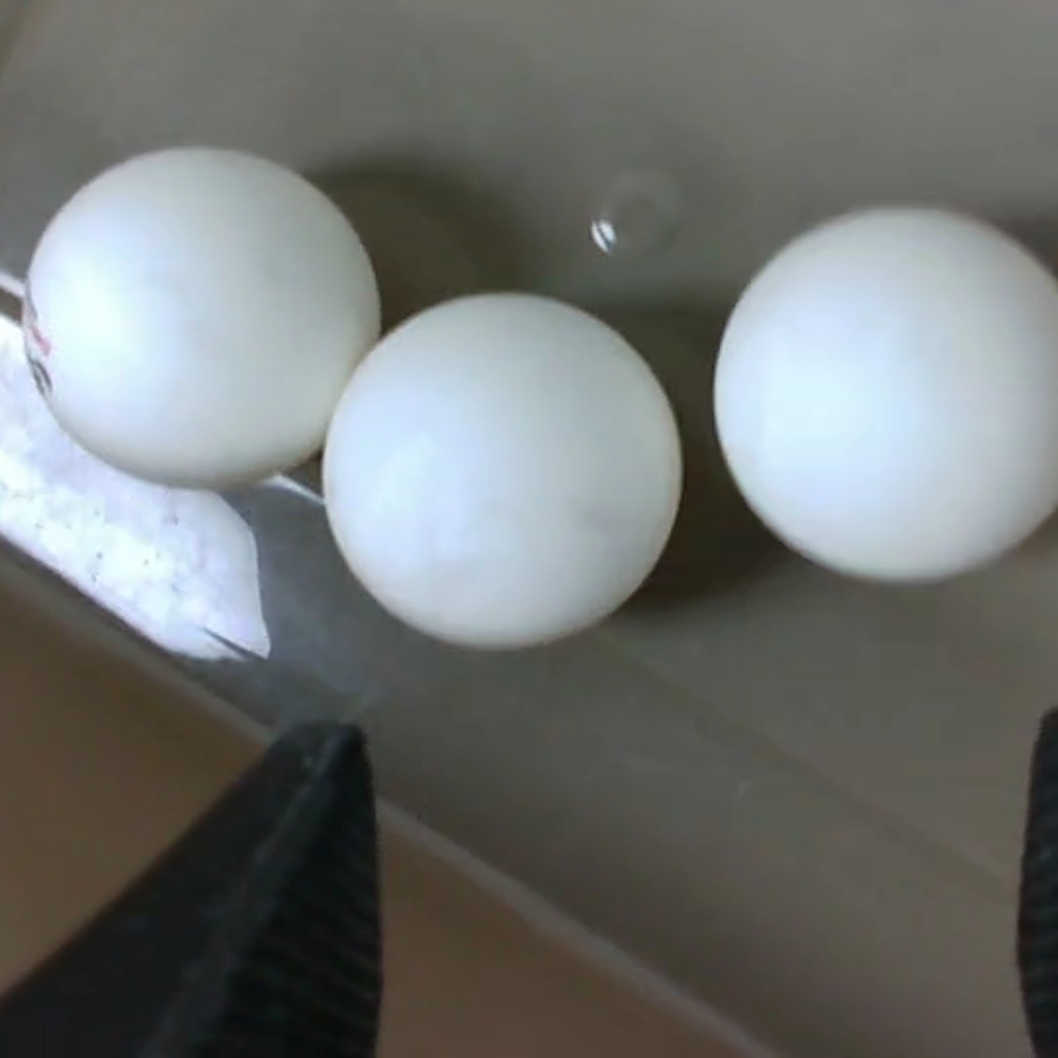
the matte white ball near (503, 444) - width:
3.8 cm
